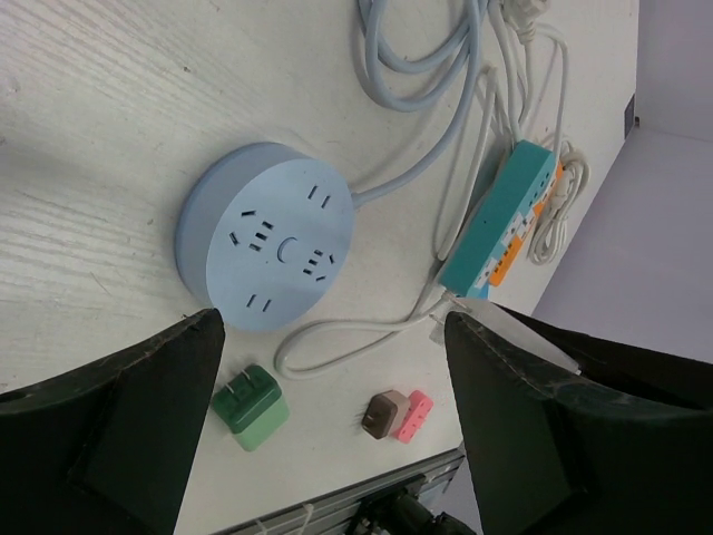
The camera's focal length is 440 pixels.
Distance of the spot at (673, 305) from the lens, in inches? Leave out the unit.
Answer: 30.1
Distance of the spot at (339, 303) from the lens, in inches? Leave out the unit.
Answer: 13.6
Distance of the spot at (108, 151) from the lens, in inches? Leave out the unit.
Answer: 6.9
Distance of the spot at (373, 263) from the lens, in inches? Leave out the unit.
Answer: 14.0
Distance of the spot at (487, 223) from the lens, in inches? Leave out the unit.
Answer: 16.2
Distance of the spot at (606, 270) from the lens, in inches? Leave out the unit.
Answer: 32.6
